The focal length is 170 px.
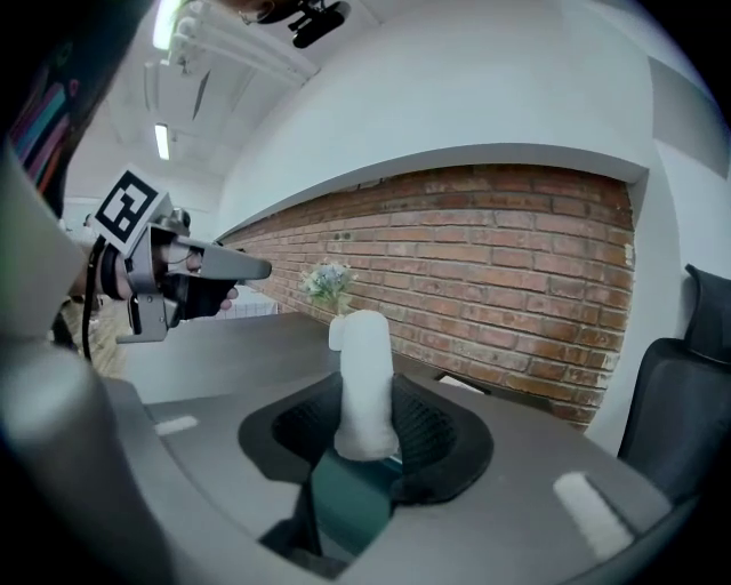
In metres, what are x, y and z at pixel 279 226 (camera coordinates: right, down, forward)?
(-0.685, -0.483, 1.190)

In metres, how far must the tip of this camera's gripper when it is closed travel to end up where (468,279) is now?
0.487

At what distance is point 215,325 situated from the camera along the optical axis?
1.878 feet

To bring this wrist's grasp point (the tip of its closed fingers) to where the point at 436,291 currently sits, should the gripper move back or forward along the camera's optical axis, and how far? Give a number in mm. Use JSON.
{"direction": "forward", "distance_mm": 426}

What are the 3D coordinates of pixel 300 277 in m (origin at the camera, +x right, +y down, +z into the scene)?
(-0.404, -0.076, 0.986)

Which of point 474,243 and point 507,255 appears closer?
point 507,255

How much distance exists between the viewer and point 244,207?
4.668 feet

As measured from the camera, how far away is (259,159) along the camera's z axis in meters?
1.294

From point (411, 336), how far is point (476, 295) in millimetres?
255

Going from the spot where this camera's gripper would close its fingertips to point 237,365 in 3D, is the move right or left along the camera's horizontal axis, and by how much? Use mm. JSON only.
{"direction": "left", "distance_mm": 350}

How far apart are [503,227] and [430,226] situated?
0.230 metres

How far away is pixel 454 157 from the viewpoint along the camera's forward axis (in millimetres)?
400

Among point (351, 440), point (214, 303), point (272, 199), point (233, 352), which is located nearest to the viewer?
point (351, 440)

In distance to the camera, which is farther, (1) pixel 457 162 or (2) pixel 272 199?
(2) pixel 272 199

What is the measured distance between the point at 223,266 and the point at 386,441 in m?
0.191

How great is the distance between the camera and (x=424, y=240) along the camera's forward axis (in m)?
0.558

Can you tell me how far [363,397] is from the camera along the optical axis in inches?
3.85

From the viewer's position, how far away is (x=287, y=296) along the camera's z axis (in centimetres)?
108.2

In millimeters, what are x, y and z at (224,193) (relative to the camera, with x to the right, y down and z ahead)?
(-2777, -1853, 2479)

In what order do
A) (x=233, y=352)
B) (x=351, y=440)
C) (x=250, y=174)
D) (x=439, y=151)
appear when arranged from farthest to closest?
(x=250, y=174) → (x=233, y=352) → (x=439, y=151) → (x=351, y=440)

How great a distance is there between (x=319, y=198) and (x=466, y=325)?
3.132ft

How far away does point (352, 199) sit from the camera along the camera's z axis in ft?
2.448

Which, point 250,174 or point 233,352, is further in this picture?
point 250,174

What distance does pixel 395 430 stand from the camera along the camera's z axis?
0.092 m

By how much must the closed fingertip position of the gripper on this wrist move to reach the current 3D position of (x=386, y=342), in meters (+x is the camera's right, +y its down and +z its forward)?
(0.019, -0.017, 0.008)

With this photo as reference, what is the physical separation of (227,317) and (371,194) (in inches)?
42.56

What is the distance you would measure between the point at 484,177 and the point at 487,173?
19 mm
